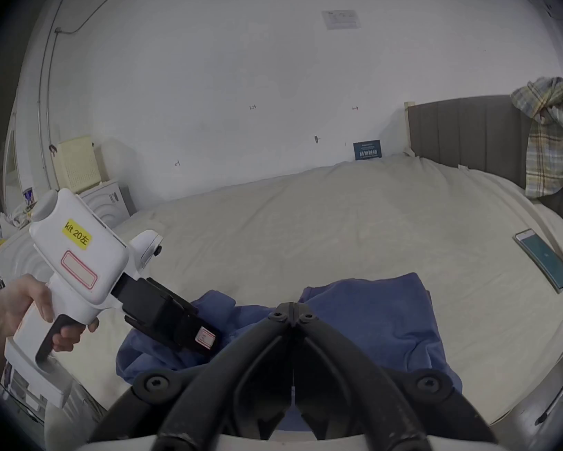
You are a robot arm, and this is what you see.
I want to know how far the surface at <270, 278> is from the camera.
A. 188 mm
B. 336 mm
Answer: B
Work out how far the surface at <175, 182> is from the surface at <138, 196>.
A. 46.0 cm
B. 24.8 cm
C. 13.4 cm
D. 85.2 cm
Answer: A
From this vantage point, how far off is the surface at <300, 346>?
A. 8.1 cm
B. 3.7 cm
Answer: A
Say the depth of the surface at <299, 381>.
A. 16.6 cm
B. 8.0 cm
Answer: B
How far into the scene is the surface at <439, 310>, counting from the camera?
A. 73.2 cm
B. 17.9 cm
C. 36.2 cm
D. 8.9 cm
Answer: B
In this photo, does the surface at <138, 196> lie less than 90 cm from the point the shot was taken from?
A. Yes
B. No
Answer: B
